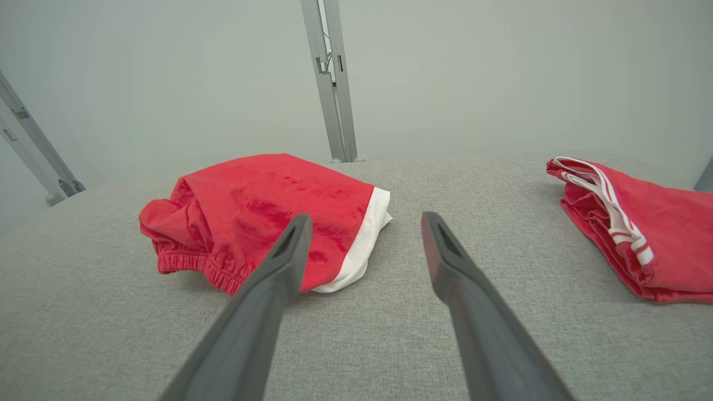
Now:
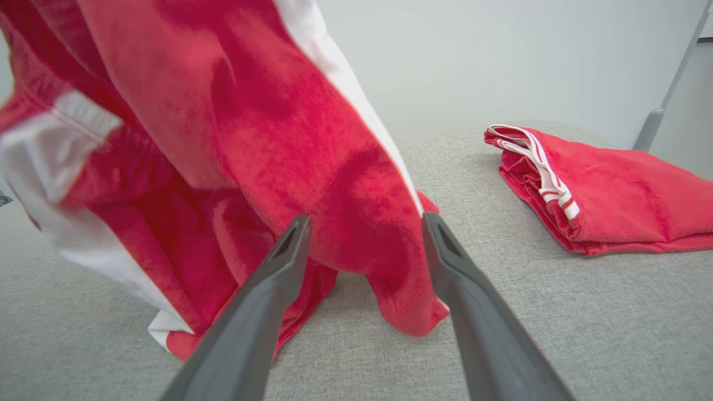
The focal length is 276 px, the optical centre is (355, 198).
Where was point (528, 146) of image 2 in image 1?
[595, 182]
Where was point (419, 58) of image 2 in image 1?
[474, 79]
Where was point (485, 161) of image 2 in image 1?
[545, 192]
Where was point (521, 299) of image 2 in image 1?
[587, 340]
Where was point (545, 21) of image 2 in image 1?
[609, 48]
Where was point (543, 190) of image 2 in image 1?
[613, 231]
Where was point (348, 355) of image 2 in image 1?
[411, 375]
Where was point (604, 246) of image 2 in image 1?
[675, 294]
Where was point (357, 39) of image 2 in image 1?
[413, 58]
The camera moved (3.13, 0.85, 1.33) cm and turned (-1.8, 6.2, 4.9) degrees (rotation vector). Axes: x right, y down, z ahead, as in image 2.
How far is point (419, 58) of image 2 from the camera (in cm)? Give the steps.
In image 1: (474, 79)
Lens distortion: small
Corrected for the turn = (474, 79) rotated by (1.8, -6.2, -4.9) degrees = (431, 65)
Disparity in x = 431 - 419 = 12 px
Pixels from centre = 431 - 355 = 76 px
Depth = (focal length · move right - pixels from centre · move ahead) / disparity = (276 · 3.13 - 76 · 1.33) / 12 = (863.88 - 101.08) / 12 = 762.8 / 12 = 63.6 cm
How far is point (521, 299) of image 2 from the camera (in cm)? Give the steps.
In image 1: (587, 340)
Lens distortion: too large to triangulate
Estimated depth ≈ 19.0 cm
